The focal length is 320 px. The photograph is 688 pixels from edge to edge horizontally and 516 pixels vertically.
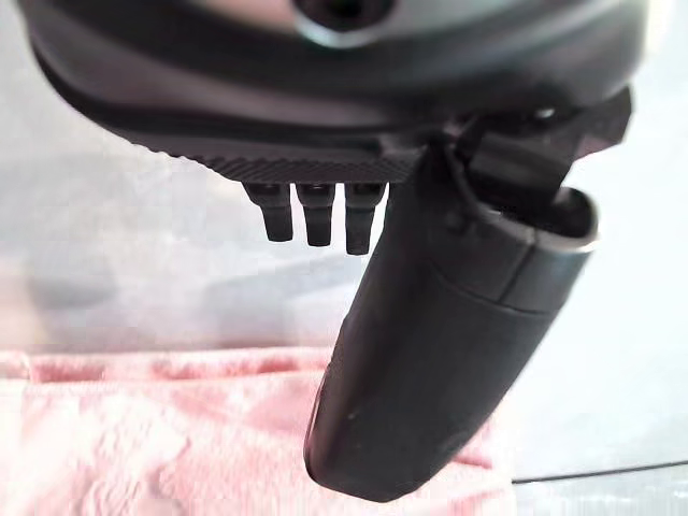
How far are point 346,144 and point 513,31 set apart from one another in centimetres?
2.6

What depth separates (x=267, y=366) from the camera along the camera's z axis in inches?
8.79

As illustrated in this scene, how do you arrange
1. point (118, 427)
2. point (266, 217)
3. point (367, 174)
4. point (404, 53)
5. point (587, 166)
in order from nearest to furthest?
point (404, 53)
point (367, 174)
point (266, 217)
point (118, 427)
point (587, 166)

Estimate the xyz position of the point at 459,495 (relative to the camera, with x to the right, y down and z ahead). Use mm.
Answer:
(79, 156, 224)

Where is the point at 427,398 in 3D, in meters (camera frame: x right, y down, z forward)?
(0.016, 0.025, 0.064)

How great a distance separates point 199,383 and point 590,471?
387 mm

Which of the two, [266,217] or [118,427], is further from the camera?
[118,427]

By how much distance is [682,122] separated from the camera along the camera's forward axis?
0.886 ft

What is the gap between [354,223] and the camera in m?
0.152

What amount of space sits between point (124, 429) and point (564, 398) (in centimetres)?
35.9

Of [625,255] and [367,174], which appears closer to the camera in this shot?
[367,174]

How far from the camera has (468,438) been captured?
0.222 ft

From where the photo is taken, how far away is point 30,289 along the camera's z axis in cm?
22.4

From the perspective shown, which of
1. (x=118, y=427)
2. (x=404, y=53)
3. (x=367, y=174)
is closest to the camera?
(x=404, y=53)

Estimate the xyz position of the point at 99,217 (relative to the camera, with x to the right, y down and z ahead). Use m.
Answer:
(-0.167, -0.035, 0.221)

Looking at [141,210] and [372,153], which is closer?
[372,153]

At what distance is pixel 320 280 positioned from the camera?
9.92 inches

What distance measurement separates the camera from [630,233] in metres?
0.283

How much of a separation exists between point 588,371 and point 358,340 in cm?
33.5

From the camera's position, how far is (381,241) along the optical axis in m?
0.064

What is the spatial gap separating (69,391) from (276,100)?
0.248 metres

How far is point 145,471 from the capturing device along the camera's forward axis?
0.184 meters

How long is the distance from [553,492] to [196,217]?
0.422 meters
